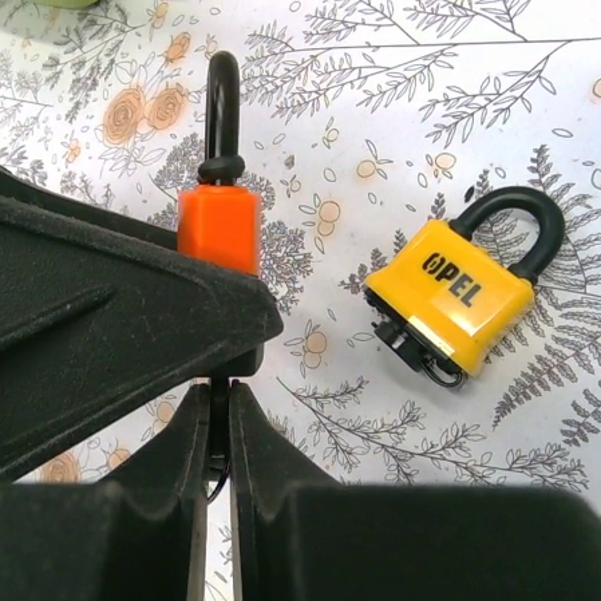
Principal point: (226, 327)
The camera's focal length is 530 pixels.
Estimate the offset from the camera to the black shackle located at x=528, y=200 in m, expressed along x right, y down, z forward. [0.102, -0.043, 0.177]
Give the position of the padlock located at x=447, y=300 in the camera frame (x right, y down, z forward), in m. [0.074, -0.009, 0.174]
